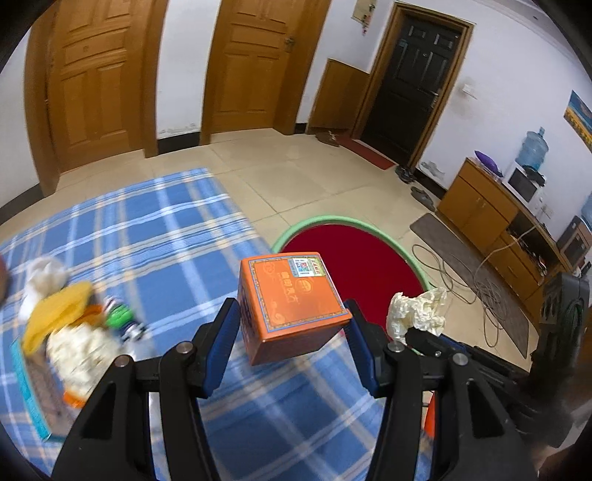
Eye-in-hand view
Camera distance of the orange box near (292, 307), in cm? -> 9.8 cm.
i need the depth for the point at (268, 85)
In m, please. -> Maybe 1.743 m.
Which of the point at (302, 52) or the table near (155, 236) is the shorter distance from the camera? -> It's the table near (155, 236).
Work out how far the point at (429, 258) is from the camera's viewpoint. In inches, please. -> Its depth is about 48.8 in.
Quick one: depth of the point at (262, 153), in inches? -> Depth: 65.9 in.
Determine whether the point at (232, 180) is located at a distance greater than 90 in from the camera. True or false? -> false
